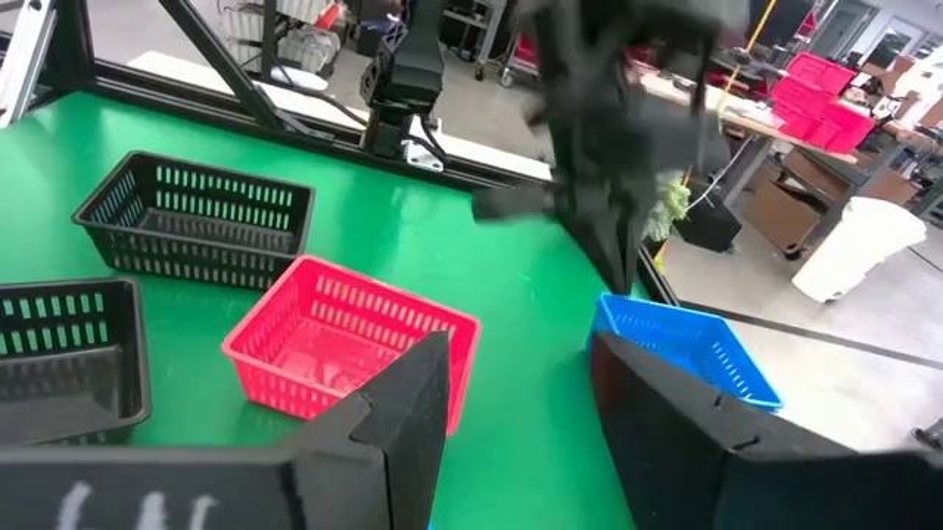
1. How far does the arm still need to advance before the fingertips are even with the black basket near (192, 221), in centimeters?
Around 32.5 centimeters forward.
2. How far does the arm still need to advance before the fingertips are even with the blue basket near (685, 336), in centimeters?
Around 34.7 centimeters forward.
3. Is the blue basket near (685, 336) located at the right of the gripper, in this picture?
Yes
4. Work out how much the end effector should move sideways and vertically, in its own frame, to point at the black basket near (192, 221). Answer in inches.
The gripper should go 10.5 inches to the left and 2.2 inches down.
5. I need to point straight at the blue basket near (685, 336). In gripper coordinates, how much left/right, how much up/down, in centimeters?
The sideways and vertical offset from the gripper's axis to the blue basket near (685, 336) is 21.1 centimeters to the right and 18.4 centimeters down.
